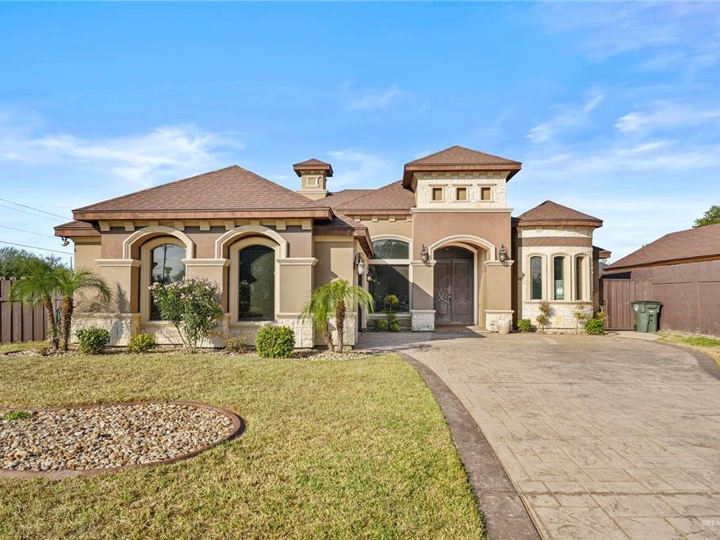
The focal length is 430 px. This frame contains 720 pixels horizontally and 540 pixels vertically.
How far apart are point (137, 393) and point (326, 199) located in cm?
1513

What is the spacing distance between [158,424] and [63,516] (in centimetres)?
200

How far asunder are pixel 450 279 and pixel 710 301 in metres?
8.94

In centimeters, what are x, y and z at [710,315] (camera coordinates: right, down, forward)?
(1160, 149, 1384)

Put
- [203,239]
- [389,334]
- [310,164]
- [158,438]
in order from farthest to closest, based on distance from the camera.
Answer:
[310,164], [389,334], [203,239], [158,438]

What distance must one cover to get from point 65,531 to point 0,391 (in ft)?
16.8

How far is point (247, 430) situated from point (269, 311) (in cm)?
656

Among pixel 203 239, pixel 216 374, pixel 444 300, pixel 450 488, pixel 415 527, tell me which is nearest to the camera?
pixel 415 527

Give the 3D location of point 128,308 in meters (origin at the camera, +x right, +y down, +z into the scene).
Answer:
(-5.92, 0.99, 10.98)

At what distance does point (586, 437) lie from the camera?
15.7 ft

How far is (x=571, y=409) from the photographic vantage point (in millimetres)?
5895

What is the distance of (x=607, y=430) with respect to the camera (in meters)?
5.04

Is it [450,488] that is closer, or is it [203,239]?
[450,488]

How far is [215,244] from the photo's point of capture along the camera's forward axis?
10970mm

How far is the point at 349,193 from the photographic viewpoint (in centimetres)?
2126

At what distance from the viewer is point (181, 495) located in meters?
3.33

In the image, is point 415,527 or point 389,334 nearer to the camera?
point 415,527

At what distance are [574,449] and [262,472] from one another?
3.18m

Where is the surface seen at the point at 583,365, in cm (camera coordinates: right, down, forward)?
(490, 209, 924)

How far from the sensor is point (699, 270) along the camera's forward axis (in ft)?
47.4

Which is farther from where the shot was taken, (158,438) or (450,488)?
(158,438)

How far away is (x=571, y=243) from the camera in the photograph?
1592cm

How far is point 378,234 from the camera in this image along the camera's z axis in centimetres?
1711
